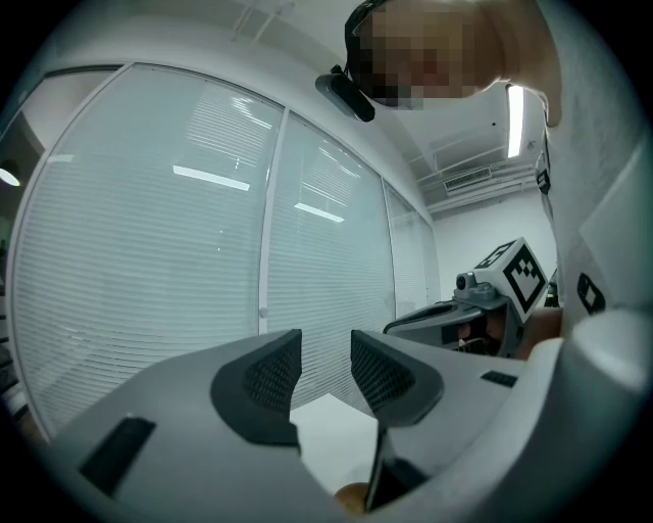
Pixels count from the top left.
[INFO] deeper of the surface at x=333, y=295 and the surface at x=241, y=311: the surface at x=333, y=295
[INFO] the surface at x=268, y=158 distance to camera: 65.8 cm
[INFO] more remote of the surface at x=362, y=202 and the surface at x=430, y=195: the surface at x=430, y=195
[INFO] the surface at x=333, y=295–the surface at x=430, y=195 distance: 303.4 cm
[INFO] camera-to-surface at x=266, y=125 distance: 65.9 cm
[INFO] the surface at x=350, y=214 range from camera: 100.6 cm
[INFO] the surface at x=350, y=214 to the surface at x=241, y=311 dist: 84.6 cm
